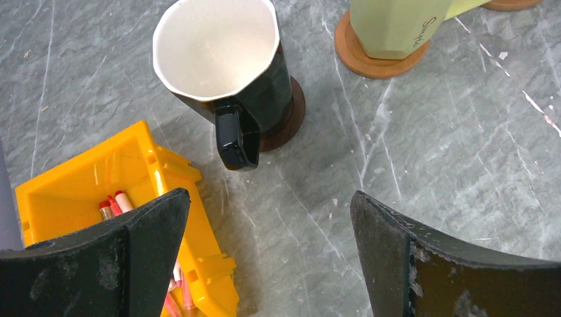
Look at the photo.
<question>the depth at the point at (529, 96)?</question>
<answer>Approximately 0.248m.</answer>
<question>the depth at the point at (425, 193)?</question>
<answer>Approximately 0.244m.</answer>
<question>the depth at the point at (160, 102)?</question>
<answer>Approximately 0.313m.</answer>
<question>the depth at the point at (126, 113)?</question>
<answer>Approximately 0.318m.</answer>
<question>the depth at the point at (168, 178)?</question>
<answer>Approximately 0.214m.</answer>
